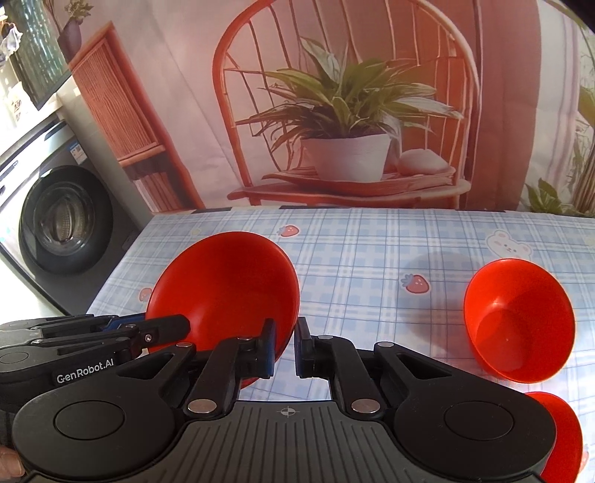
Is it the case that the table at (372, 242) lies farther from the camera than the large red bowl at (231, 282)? yes
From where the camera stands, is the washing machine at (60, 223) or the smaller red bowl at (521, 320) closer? the smaller red bowl
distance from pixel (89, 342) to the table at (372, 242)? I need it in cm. 30.3 centimetres
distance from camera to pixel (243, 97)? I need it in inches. 15.1 inches
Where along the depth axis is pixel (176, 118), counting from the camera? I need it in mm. 437 millimetres
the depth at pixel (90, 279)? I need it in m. 1.065 metres
